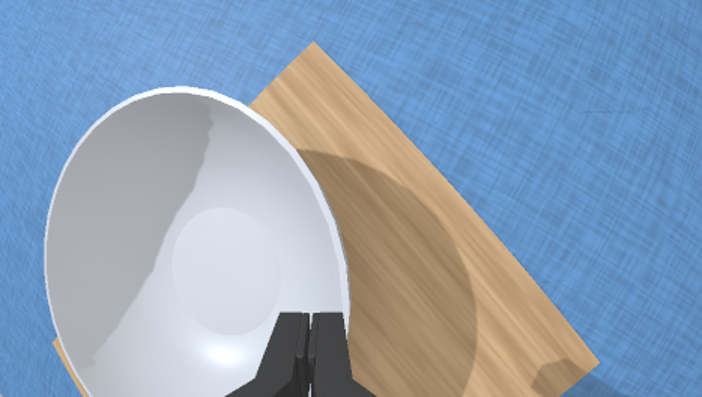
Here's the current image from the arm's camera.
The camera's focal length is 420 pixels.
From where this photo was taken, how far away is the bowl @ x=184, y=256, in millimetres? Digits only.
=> 260
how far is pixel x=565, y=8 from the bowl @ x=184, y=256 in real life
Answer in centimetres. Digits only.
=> 28.1
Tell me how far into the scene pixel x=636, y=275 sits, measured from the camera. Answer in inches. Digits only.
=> 7.6
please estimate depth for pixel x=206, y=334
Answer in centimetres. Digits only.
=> 25.3
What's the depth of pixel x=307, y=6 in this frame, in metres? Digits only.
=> 0.249
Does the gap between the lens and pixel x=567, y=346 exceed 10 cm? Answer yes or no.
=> yes
